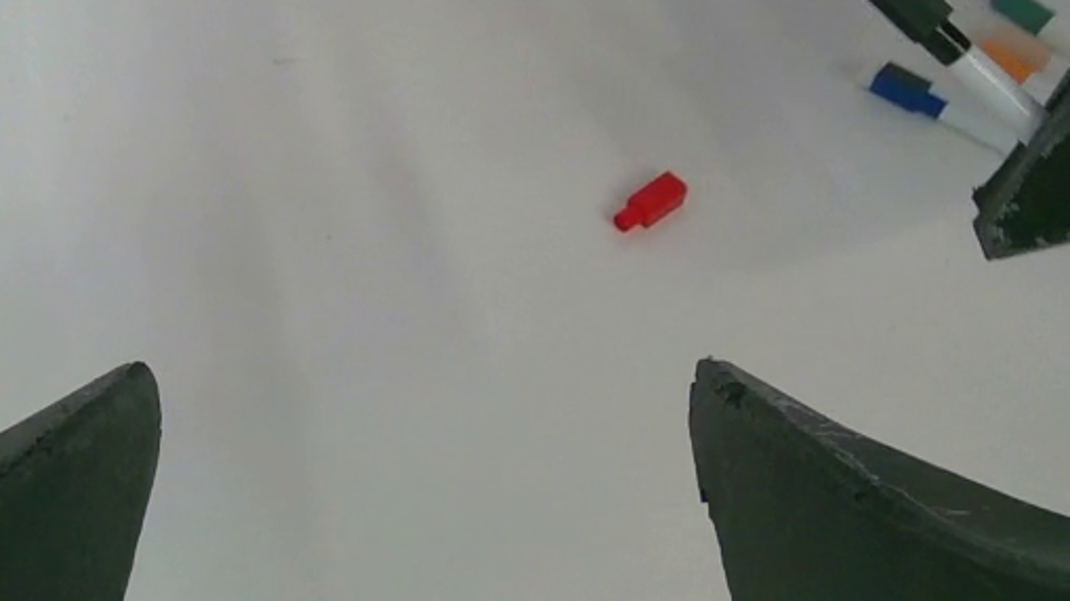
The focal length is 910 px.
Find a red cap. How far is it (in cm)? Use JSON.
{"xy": [661, 196], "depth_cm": 38.3}
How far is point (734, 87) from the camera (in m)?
0.431
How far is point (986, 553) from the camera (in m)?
0.073
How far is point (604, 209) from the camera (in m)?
0.392
